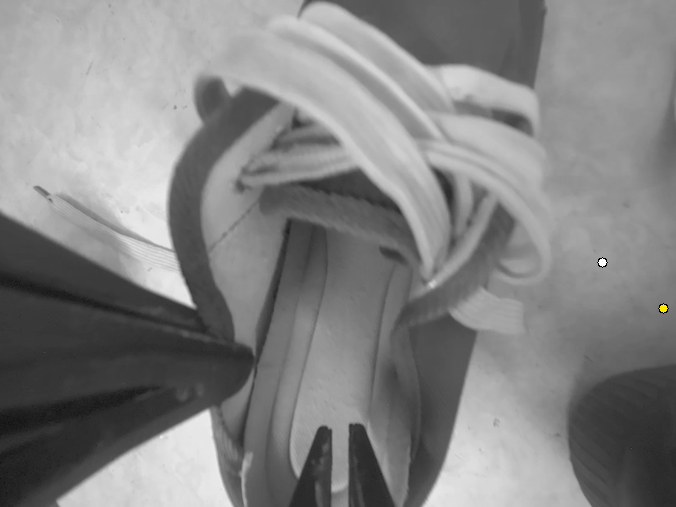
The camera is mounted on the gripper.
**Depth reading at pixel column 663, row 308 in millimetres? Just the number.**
119

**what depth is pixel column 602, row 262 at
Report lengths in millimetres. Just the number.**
126

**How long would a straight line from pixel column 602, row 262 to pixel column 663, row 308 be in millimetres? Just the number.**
29

